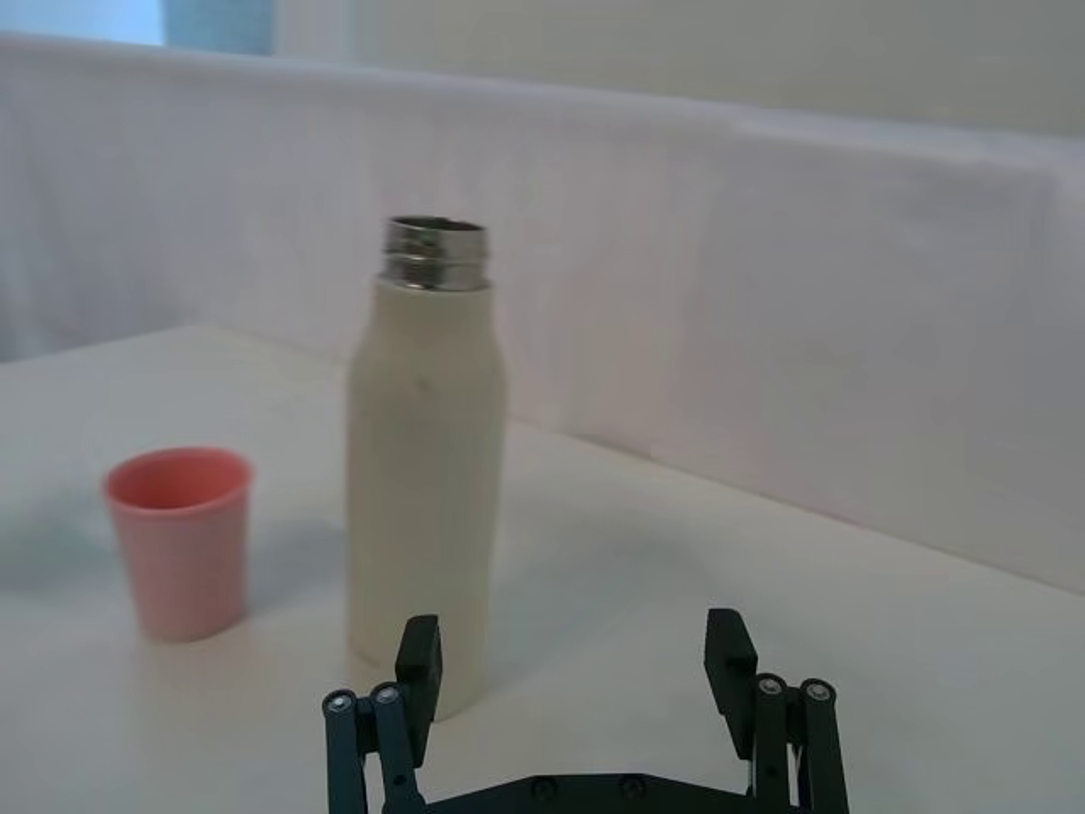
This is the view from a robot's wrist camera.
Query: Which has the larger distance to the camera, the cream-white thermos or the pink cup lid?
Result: The pink cup lid
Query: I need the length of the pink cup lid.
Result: 10.0 cm
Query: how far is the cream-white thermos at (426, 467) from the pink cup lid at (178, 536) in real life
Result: 14.0 cm
